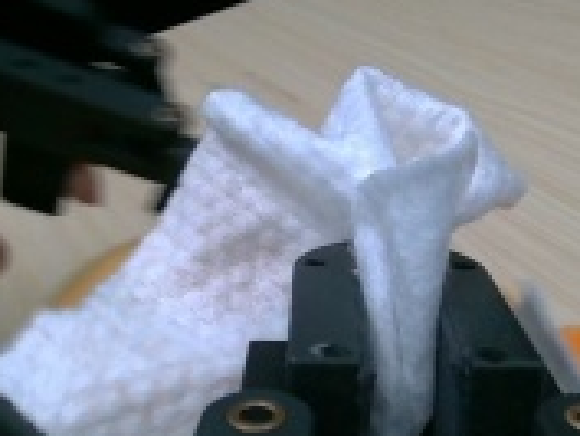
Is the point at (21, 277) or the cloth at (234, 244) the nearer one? I'd say the cloth at (234, 244).
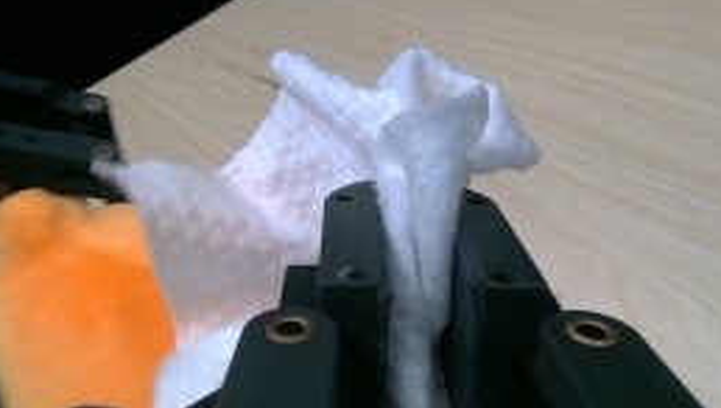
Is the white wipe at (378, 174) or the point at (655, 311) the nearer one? I'd say the white wipe at (378, 174).
